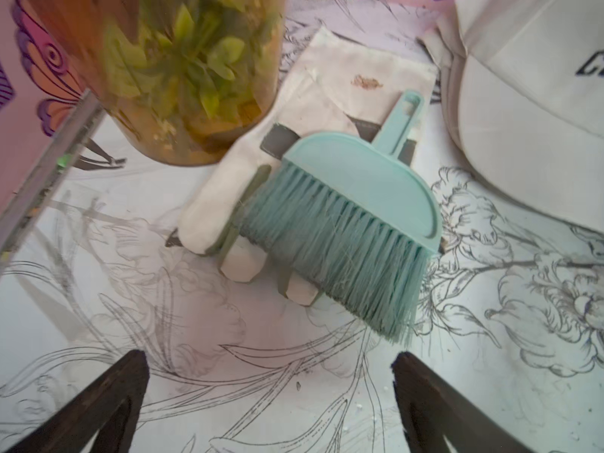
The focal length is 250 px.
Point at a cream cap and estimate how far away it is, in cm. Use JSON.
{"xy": [549, 118], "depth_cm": 19.1}
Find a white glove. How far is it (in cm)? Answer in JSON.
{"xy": [333, 85], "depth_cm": 24.2}
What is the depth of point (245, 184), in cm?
18.3
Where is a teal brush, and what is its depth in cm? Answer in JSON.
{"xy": [344, 219], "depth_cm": 17.4}
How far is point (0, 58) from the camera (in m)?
0.217
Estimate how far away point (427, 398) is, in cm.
7.6
